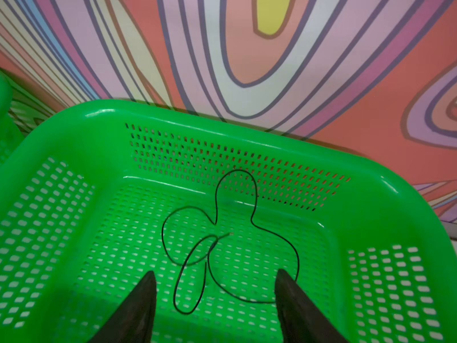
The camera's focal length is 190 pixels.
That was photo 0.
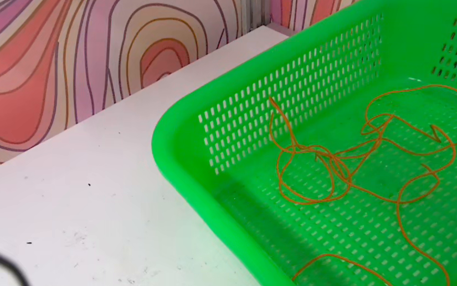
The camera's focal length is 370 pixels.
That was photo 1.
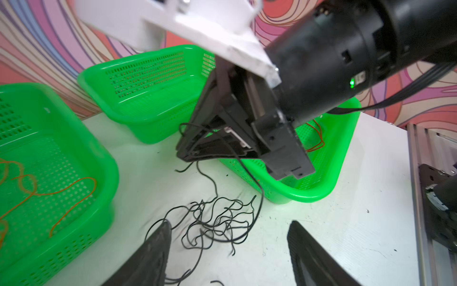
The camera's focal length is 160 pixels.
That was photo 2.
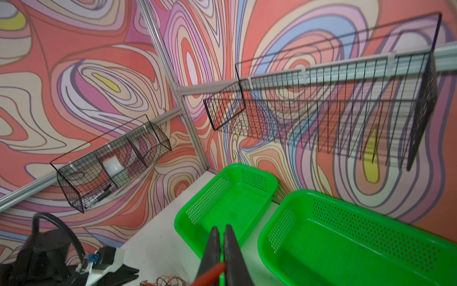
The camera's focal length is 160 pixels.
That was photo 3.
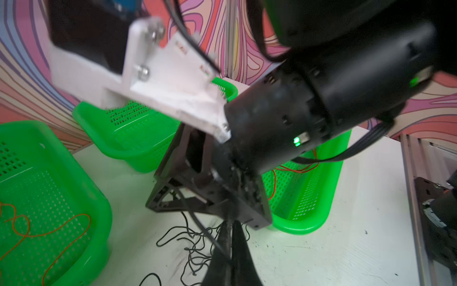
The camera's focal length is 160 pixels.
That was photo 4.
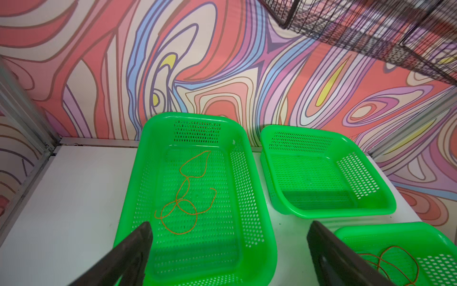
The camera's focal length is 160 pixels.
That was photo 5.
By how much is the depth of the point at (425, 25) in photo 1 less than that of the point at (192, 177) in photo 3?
499 mm
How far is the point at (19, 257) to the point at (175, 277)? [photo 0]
139 mm
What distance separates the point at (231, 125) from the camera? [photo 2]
101 mm
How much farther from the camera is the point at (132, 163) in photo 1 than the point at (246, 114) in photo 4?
353 mm
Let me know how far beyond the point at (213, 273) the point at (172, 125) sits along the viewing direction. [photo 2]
139 mm
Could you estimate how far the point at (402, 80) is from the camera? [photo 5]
489 mm
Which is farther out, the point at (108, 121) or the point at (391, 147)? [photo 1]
The point at (108, 121)
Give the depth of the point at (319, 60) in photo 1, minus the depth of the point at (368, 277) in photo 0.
224 mm
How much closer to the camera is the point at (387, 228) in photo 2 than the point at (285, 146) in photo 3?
253 mm
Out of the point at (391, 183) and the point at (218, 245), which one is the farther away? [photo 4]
The point at (391, 183)
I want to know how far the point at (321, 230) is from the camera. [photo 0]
257 mm
